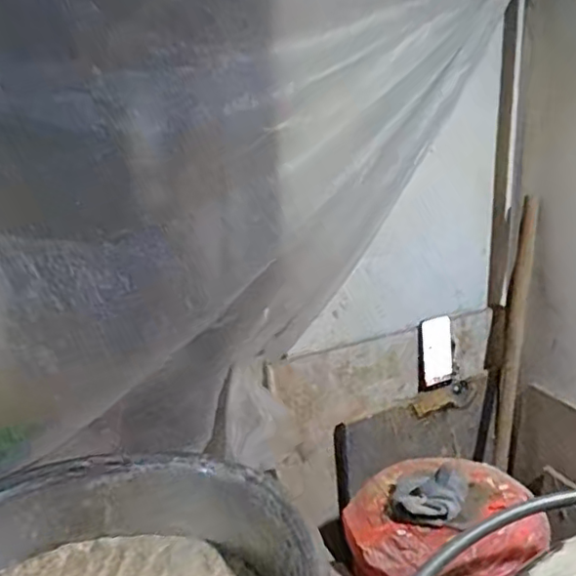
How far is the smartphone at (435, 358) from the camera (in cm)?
131.7
